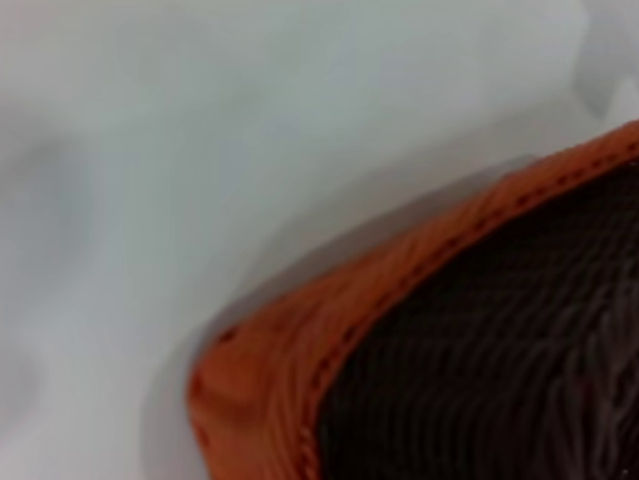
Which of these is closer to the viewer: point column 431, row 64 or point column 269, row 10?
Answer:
Point column 269, row 10
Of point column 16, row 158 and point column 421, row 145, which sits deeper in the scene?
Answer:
Point column 421, row 145
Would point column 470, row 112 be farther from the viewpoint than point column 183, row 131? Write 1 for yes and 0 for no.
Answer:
1
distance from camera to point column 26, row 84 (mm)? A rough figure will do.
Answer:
230 mm
